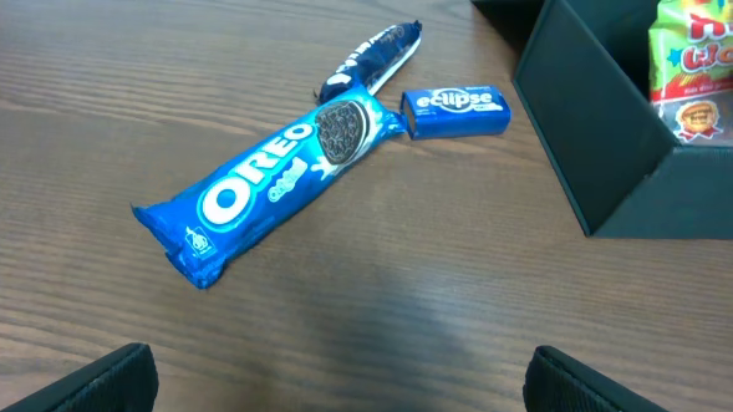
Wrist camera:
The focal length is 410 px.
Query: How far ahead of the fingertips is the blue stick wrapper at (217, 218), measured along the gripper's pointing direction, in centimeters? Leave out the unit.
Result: 12.3
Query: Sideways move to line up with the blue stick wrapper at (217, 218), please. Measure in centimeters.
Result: left 6.4
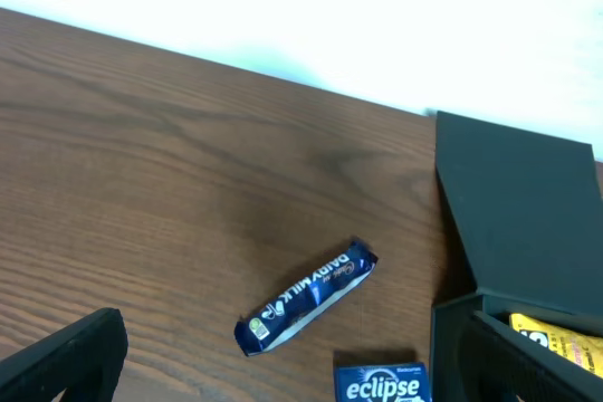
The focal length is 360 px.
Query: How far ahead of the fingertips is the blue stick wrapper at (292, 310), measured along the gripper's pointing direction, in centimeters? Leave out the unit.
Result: 17.0
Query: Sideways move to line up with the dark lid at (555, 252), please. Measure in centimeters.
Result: right 24.6
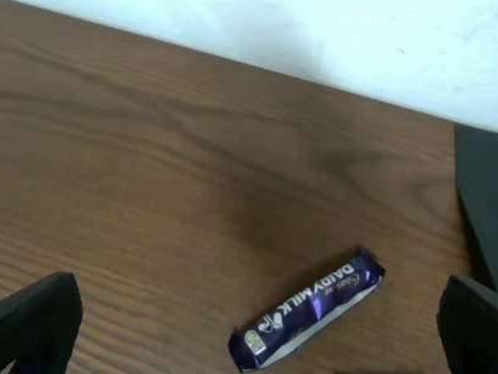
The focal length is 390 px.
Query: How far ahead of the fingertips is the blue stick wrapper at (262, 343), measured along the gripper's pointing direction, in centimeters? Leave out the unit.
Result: 13.9
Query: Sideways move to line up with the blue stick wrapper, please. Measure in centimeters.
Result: right 0.5
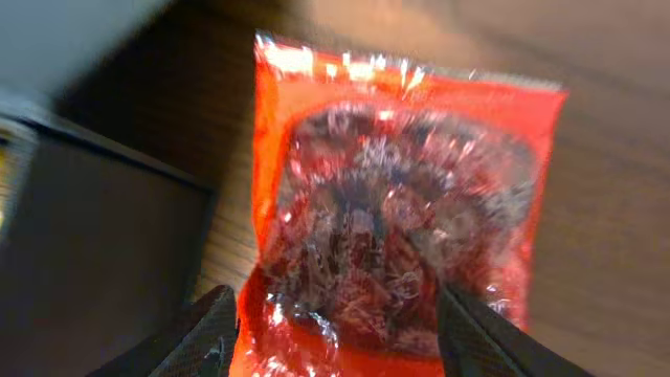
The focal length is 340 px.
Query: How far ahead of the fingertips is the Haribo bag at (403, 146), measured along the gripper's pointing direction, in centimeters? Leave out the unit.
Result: 3.2
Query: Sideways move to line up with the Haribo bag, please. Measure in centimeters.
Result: right 2.3
